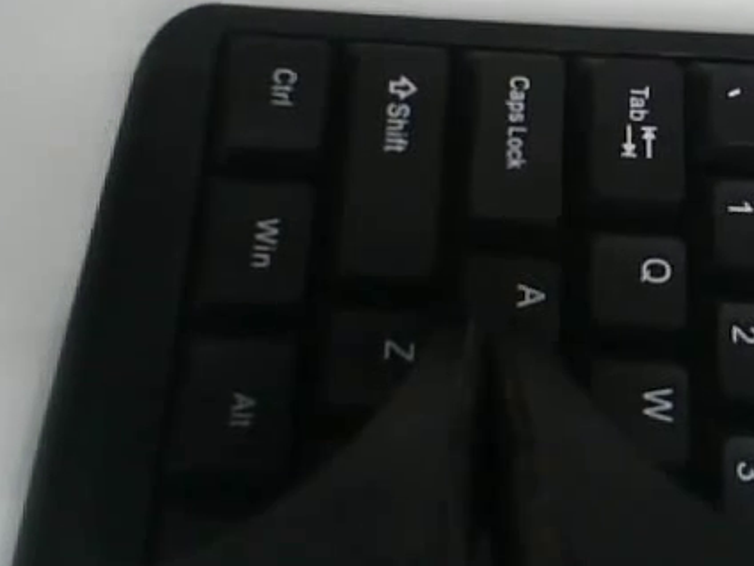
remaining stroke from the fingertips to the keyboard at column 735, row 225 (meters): 0.022
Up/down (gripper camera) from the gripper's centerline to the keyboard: up
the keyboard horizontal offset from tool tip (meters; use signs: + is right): 0.038
